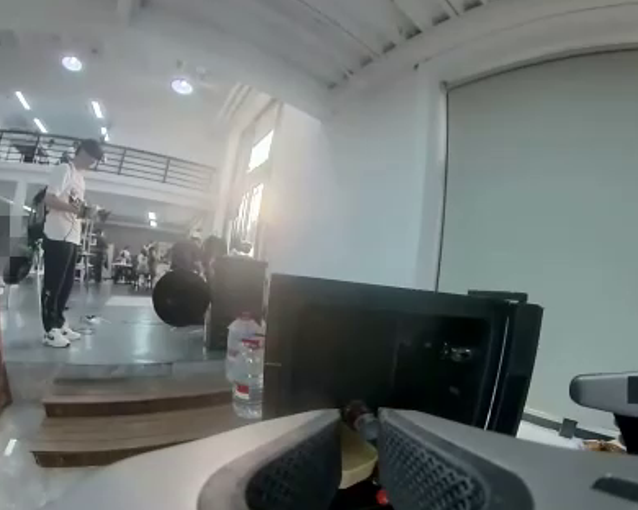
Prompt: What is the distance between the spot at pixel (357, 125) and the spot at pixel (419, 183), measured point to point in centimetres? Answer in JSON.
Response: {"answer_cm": 109}

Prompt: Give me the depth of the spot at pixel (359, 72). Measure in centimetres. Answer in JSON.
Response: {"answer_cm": 232}

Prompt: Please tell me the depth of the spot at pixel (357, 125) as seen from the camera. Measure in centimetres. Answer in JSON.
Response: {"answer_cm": 230}

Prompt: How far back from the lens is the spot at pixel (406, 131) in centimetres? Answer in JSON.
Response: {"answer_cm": 180}

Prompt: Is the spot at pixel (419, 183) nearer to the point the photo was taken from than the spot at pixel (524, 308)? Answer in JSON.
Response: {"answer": false}

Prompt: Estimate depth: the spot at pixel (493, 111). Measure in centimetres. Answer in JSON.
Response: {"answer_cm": 145}

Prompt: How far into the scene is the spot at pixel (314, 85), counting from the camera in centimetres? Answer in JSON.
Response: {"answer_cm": 259}

